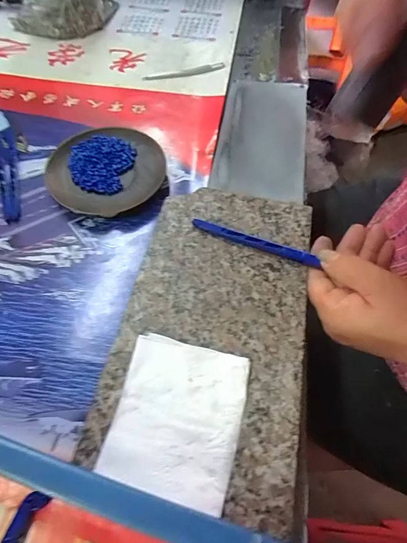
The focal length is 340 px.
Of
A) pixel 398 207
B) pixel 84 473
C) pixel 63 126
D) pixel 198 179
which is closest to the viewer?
pixel 84 473

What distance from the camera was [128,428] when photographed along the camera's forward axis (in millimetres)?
209

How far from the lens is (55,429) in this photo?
23.2 centimetres

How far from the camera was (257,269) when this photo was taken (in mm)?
271

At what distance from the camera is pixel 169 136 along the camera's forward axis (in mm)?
381

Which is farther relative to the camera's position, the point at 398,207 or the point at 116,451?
the point at 398,207

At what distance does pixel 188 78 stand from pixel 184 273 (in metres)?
0.298

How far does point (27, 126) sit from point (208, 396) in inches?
14.12

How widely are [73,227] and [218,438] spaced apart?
0.222m

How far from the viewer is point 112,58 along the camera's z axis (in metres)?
0.454

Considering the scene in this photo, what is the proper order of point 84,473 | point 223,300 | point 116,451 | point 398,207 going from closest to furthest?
point 84,473, point 116,451, point 223,300, point 398,207

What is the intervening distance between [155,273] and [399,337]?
175mm

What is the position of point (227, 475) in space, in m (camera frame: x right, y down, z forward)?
(0.014, 0.121, 0.201)

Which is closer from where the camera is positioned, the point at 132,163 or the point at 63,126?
the point at 132,163

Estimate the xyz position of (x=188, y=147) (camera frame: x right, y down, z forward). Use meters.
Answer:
(-0.017, -0.136, 0.371)

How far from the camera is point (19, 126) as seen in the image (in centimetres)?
38.5

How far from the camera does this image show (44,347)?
0.261 meters

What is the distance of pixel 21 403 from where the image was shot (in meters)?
0.241

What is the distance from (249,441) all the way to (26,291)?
0.211 metres

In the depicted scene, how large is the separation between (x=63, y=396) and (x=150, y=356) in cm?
7.5

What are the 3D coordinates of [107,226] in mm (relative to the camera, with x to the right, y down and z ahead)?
(-90, -42, 319)

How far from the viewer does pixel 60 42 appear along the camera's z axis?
46.8cm

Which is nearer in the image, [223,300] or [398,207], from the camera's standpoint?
[223,300]
